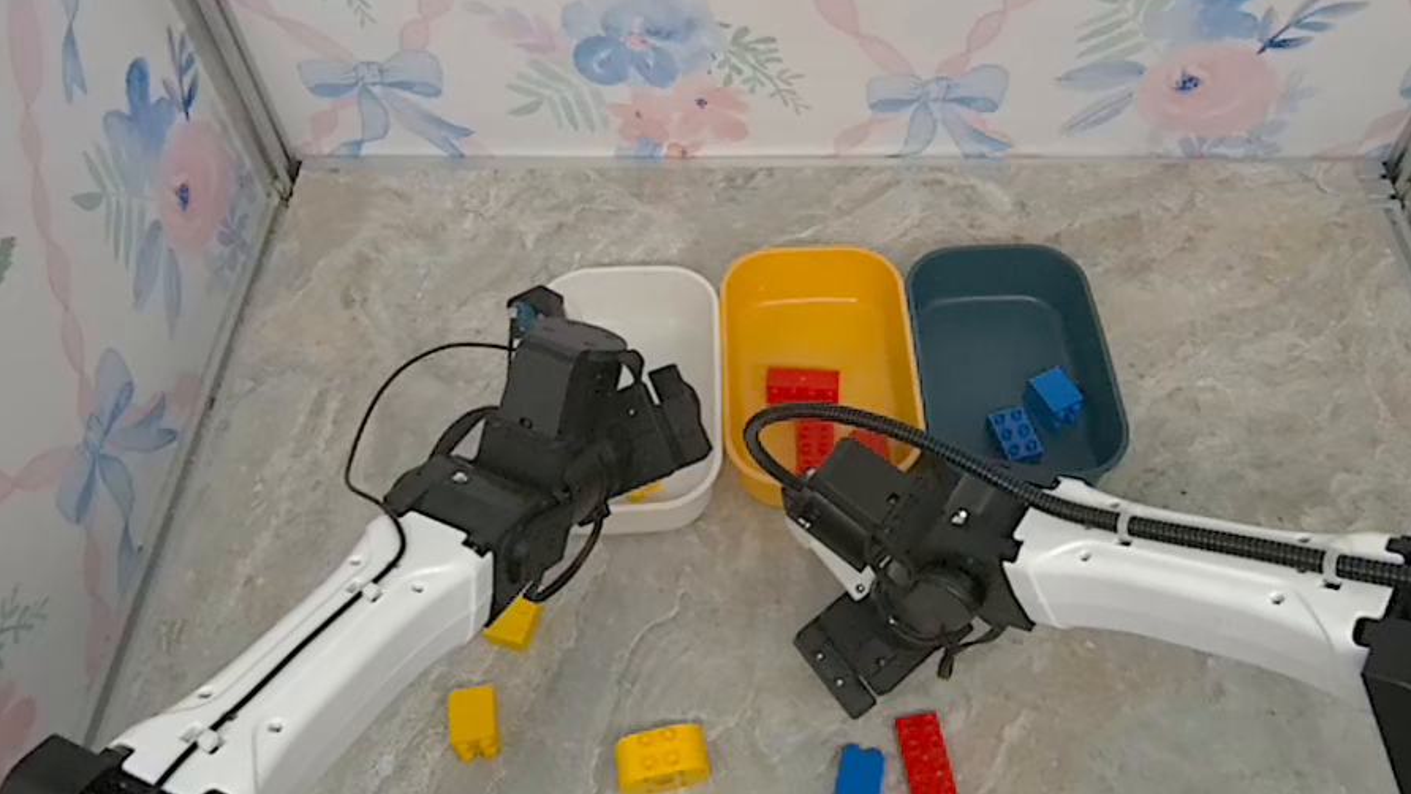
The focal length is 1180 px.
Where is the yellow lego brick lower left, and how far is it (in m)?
(472, 715), 0.856 m
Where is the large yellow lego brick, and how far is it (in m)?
(661, 759), 0.821 m
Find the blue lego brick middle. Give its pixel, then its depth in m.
(1057, 399), 1.019 m
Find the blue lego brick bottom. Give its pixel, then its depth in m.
(858, 788), 0.836 m
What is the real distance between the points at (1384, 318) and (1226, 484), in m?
0.257
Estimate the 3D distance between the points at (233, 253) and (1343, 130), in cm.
115.4
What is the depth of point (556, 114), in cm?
122.3
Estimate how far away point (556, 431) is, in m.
0.650
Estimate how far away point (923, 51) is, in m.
1.163
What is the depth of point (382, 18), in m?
1.129
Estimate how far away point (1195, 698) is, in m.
0.888
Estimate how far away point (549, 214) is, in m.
1.190
